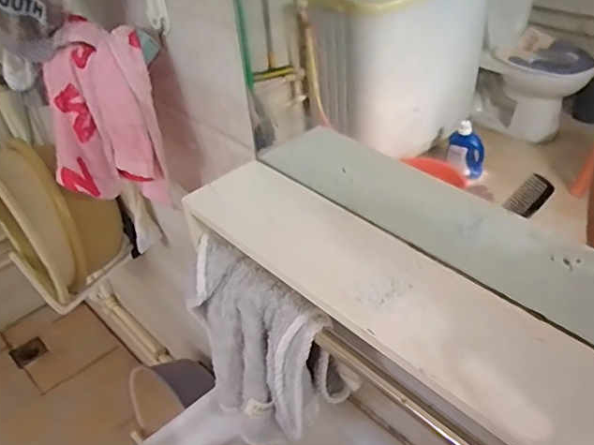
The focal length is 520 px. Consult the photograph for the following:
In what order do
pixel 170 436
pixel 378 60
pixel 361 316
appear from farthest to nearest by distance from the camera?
pixel 378 60 → pixel 170 436 → pixel 361 316

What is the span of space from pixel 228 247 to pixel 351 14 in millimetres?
1817

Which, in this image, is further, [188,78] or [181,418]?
[181,418]

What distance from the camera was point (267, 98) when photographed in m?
2.83

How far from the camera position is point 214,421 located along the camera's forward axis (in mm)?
710

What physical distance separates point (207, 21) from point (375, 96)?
1840 mm

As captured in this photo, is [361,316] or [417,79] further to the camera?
[417,79]

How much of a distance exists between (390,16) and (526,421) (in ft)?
6.75

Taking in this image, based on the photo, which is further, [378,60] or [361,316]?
[378,60]

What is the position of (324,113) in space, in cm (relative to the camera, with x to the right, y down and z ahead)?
(12.3, -46.6, 232.4)

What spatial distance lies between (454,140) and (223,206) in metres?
2.08

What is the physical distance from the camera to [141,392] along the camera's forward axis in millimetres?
1079

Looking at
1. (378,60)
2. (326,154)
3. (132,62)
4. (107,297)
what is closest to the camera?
(326,154)

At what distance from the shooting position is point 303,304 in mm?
471

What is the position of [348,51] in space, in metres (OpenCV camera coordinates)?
(0.214, -0.687, 2.183)

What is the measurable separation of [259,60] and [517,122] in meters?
1.36

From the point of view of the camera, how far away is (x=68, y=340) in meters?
1.95

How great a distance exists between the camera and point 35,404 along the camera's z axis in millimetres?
1764

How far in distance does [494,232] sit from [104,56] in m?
0.43

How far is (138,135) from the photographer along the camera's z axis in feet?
1.92

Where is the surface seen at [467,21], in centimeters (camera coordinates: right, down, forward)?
(74.5, -86.7, 233.5)

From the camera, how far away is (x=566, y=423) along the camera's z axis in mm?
300

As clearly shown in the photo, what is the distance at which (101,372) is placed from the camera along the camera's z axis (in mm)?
1847
